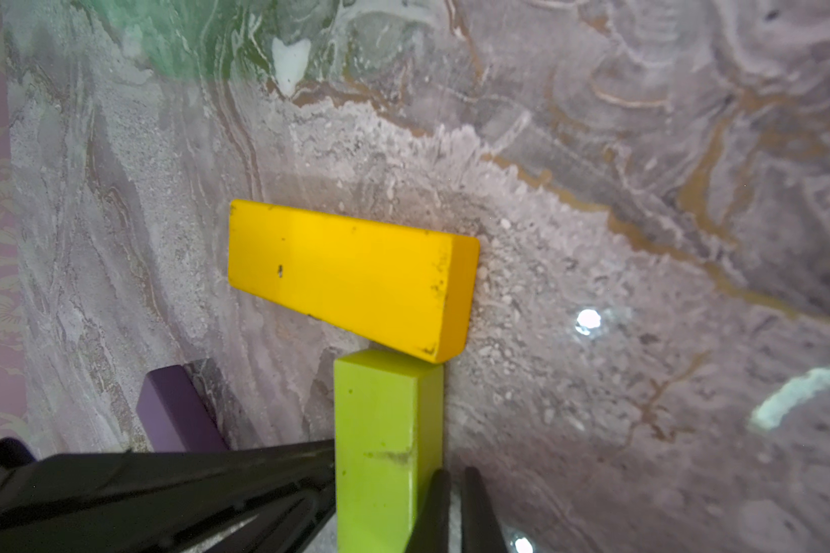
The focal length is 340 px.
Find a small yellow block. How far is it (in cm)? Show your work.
Location: (383, 280)
Edge pixels: (339, 326), (357, 219)
Apparent span = √((357 - 339)² + (326 - 219)²) = 109 px
Actual span ≈ 2.9 cm
Distance = focal length · actual span / apparent span = 340 · 2.9 / 109 = 9.0 cm
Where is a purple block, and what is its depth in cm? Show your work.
Location: (181, 430)
Edge pixels: (146, 434), (202, 403)
Apparent span = √((202 - 146)² + (434 - 403)²) = 64 px
Actual span ≈ 3.2 cm
Distance = focal length · actual span / apparent span = 340 · 3.2 / 64 = 17.0 cm
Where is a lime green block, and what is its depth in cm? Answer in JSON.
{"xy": [389, 386], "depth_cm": 8.9}
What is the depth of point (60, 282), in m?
0.263
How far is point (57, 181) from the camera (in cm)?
24.7
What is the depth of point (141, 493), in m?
0.086
